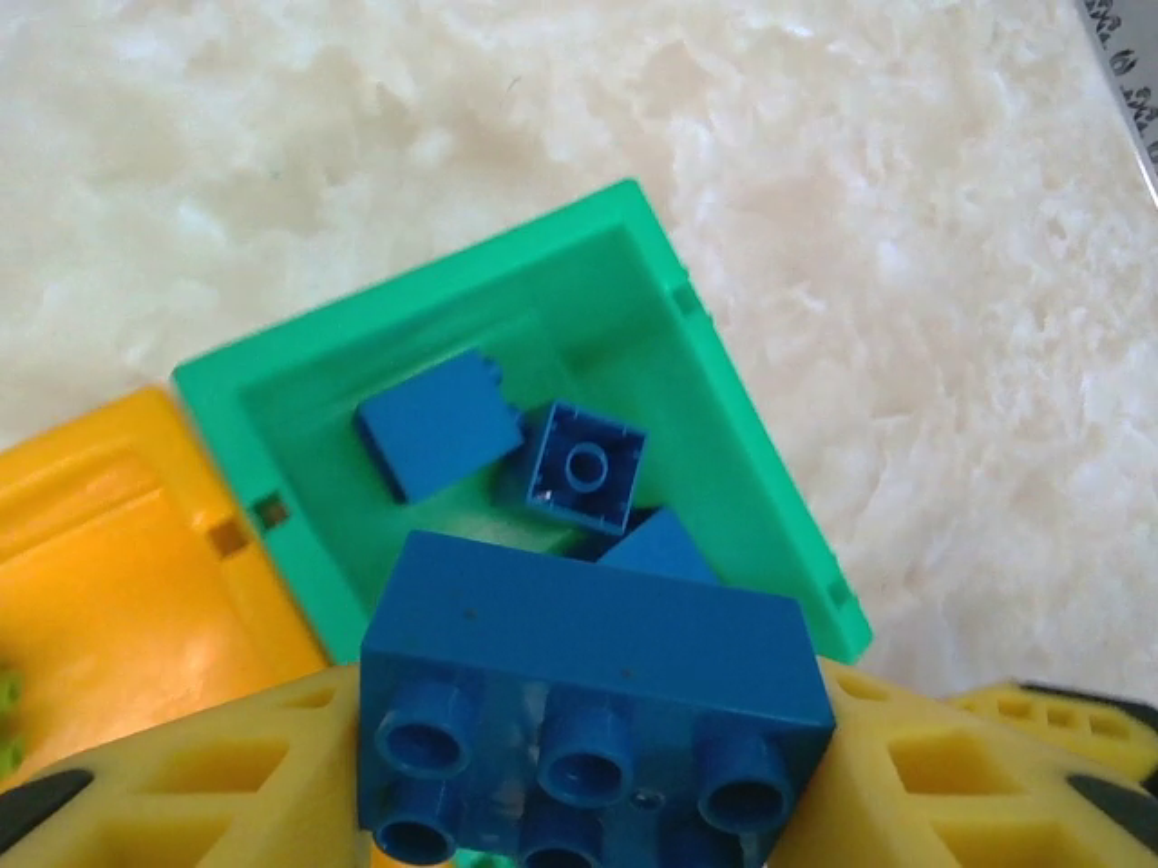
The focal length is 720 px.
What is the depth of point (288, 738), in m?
0.070
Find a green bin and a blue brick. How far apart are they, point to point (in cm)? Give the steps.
Green bin: at (408, 281), depth ≈ 15.9 cm
Blue brick: at (583, 637), depth ≈ 7.7 cm
Difference in the image plane ≈ 6.8 cm
Depth difference = 15.9 − 7.7 = 8.2 cm
Distance = √(difference in the image plane² + depth difference²) = √(6.8² + 8.2²) = 10.7 cm
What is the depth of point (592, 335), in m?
0.218
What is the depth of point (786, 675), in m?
0.077
